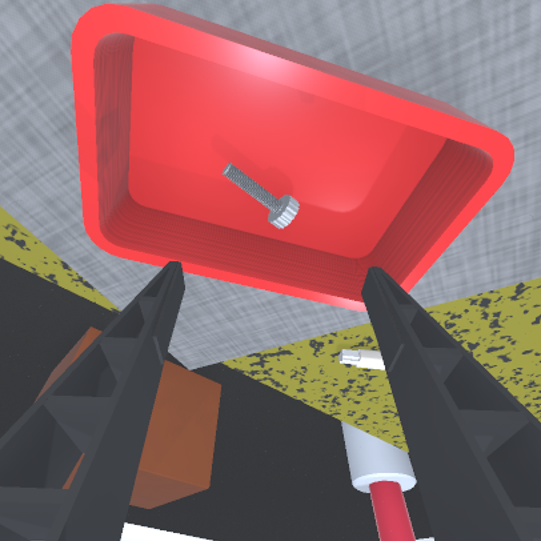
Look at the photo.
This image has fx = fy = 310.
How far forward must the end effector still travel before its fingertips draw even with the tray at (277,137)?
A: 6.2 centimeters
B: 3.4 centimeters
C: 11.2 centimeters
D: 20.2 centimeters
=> A
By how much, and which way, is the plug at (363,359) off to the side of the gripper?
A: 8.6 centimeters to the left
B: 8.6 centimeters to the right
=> B
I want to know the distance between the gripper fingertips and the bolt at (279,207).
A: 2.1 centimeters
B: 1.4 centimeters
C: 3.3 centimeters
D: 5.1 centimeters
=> D
